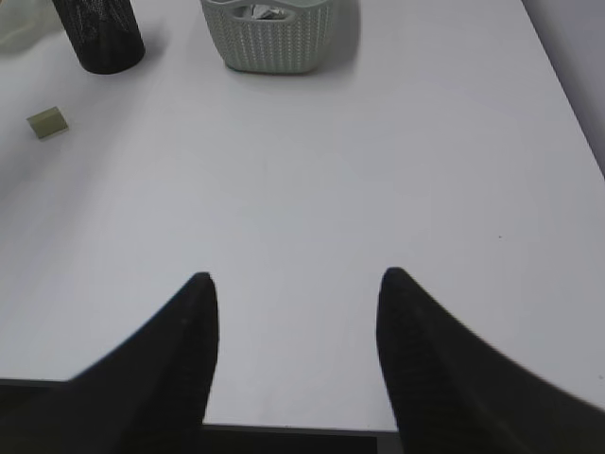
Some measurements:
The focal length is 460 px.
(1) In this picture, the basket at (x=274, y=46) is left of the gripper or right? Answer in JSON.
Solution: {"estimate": "left"}
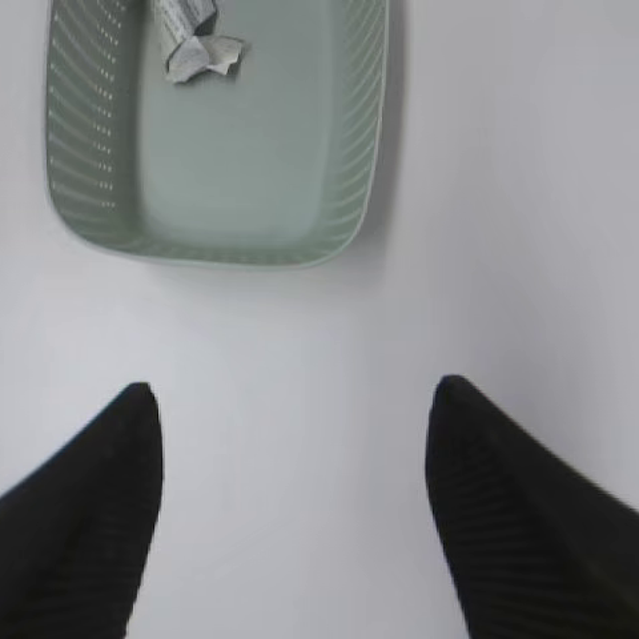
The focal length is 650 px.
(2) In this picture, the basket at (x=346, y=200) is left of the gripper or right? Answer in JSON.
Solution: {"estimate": "right"}
